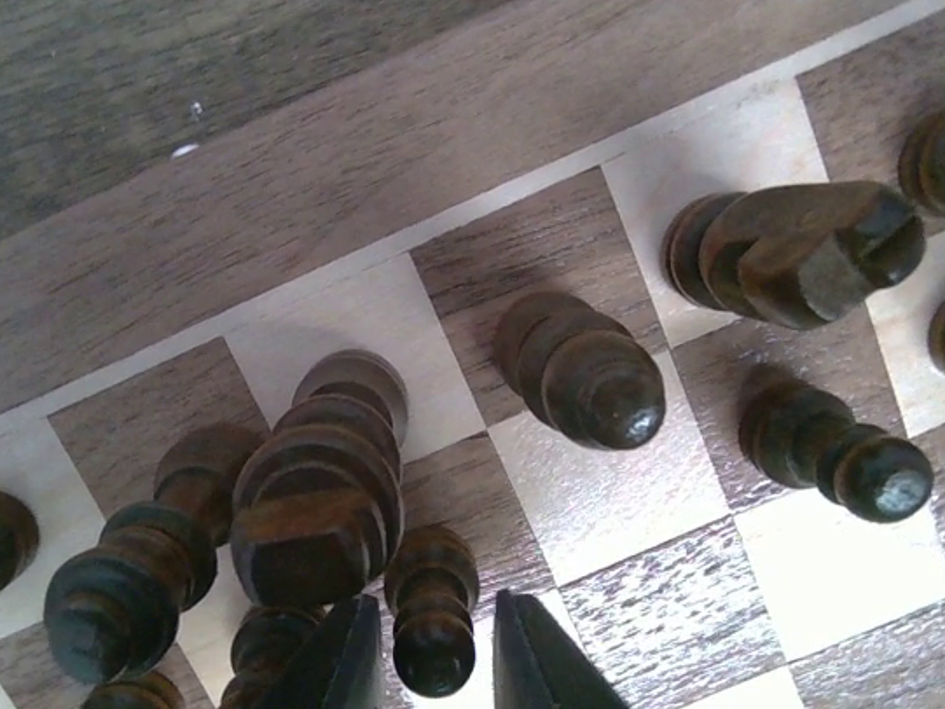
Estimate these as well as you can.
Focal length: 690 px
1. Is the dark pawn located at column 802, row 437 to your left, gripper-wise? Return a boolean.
False
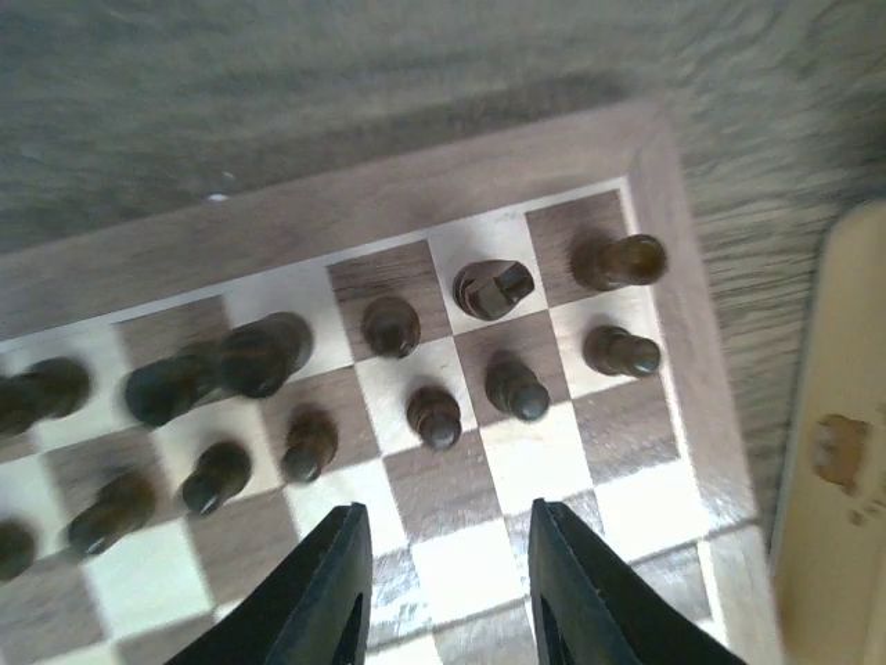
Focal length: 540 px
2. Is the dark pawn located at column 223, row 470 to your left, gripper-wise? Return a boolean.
True
